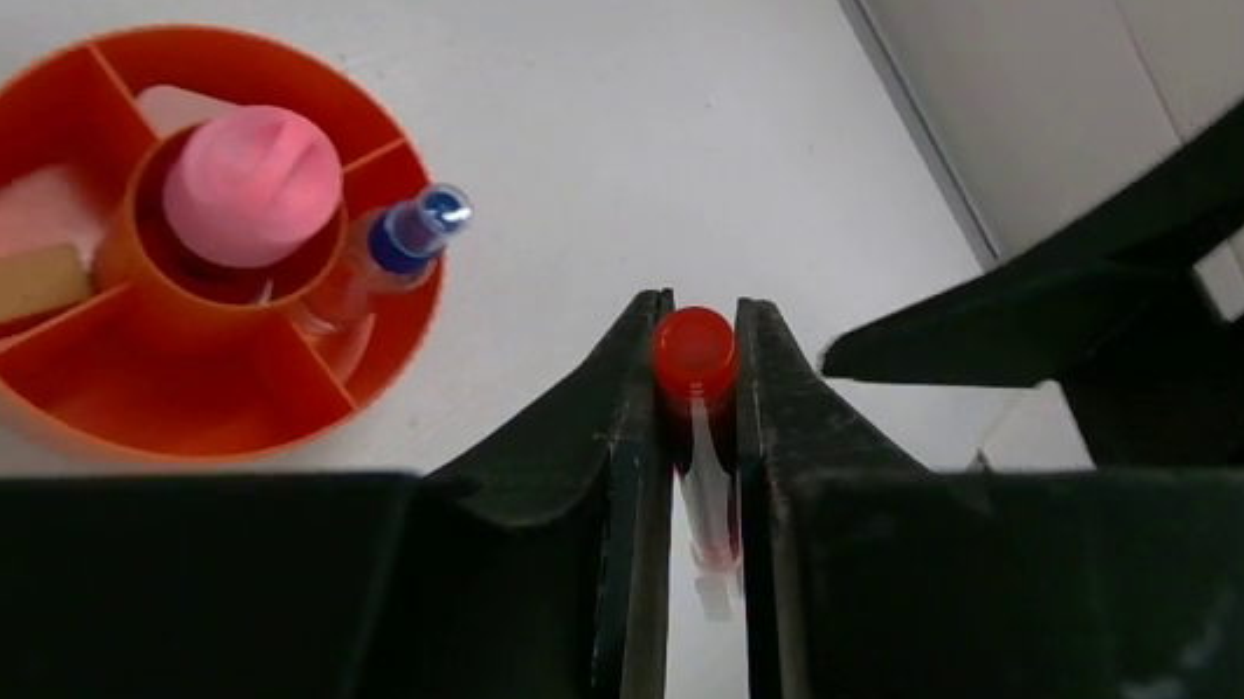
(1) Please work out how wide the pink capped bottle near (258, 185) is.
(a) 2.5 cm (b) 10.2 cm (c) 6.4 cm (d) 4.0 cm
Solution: d
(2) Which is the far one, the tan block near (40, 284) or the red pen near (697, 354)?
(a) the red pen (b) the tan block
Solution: b
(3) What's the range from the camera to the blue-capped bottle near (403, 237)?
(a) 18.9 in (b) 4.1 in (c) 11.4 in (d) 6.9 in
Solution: c
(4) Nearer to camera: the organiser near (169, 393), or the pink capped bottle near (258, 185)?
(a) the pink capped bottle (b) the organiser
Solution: a
